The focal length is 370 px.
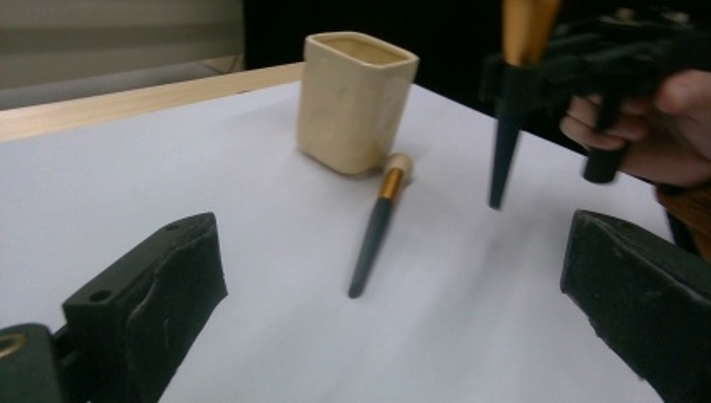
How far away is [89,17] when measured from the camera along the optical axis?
1182mm

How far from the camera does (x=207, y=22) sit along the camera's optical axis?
1483 millimetres

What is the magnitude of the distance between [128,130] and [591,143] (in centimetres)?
38.5

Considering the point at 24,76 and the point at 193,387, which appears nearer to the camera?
the point at 193,387

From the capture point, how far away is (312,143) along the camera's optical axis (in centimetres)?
34.5

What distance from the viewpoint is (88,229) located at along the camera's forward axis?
237 mm

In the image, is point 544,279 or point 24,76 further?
point 24,76

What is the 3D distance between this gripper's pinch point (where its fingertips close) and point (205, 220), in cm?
5.3

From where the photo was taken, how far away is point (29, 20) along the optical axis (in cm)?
108.2

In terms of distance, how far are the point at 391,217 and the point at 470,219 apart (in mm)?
79

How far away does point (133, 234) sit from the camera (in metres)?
0.242

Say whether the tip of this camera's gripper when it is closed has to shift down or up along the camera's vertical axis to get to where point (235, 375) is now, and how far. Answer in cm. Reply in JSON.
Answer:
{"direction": "down", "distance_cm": 8.2}

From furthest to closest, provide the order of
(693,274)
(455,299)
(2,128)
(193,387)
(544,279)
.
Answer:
1. (2,128)
2. (544,279)
3. (455,299)
4. (193,387)
5. (693,274)

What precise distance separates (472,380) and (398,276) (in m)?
0.082

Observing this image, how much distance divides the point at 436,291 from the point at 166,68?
156.8 centimetres

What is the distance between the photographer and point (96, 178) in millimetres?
275

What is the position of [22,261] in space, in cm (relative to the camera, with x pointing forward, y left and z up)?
(21.0, 19.4, -3.4)

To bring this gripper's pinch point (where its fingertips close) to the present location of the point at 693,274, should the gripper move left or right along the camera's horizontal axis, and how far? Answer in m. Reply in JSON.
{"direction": "right", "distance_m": 0.050}

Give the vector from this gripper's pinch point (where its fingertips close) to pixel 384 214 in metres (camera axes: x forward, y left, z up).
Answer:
(0.182, -0.014, -0.002)

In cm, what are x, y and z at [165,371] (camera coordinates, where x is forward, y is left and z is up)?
(6.9, 3.7, -3.3)

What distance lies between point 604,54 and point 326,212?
0.693 ft

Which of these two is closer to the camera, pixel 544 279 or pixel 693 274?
pixel 693 274

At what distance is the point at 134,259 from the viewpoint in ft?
0.224

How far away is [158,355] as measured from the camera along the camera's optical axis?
67 mm

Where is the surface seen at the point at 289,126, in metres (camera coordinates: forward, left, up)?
(0.400, 0.073, 0.083)

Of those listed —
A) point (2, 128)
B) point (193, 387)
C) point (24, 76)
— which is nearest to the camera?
point (193, 387)

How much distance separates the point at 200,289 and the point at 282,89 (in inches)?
17.04
